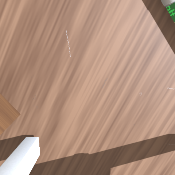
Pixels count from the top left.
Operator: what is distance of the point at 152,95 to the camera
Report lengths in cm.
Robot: 10.4 cm
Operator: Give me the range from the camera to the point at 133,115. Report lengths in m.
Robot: 0.107 m
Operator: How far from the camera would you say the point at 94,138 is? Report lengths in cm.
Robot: 11.1 cm
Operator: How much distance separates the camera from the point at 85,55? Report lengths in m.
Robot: 0.098 m
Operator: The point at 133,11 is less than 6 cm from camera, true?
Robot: no
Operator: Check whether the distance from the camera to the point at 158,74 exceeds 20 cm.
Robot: no
